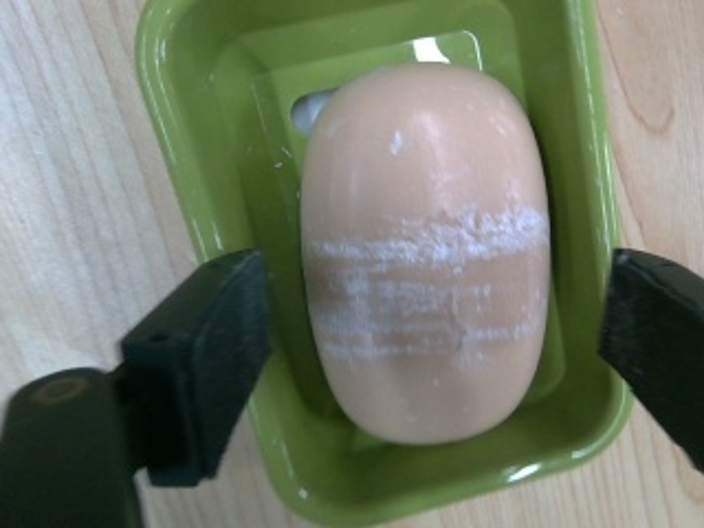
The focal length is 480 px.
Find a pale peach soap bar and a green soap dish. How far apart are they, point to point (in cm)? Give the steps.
Pale peach soap bar: at (427, 251), depth: about 8.6 cm
Green soap dish: at (179, 144), depth: about 9.2 cm
Offset in the image plane: about 5.2 cm
Depth offset = 9.2 - 8.6 = 0.6 cm
Straight-line distance = sqrt(offset in the image plane^2 + depth offset^2) = sqrt(5.2^2 + 0.6^2) = 5.2 cm
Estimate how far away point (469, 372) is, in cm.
10.7
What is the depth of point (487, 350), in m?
0.11
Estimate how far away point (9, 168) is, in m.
0.12
